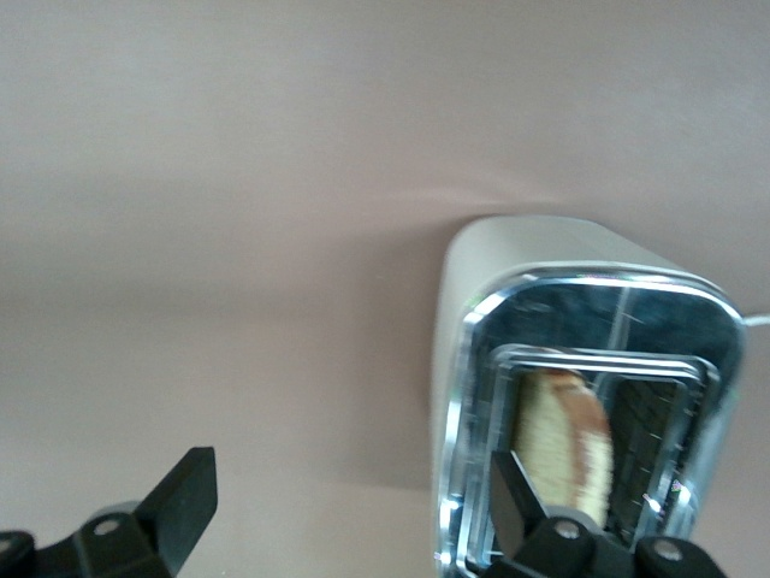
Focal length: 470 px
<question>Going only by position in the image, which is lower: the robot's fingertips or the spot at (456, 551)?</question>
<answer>the spot at (456, 551)</answer>
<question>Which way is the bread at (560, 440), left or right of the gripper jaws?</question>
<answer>right</answer>
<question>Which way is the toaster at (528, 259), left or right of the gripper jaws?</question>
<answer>right</answer>
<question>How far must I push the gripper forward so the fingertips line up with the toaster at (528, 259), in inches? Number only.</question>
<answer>3.8</answer>
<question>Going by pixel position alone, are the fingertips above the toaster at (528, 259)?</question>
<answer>no</answer>
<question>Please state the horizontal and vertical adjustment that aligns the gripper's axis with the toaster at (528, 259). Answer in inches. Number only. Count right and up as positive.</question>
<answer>[3.5, 2.6]</answer>
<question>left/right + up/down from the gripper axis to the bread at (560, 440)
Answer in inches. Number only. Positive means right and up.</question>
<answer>[3.9, -1.0]</answer>
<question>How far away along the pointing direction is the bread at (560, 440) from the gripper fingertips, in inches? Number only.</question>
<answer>2.8</answer>
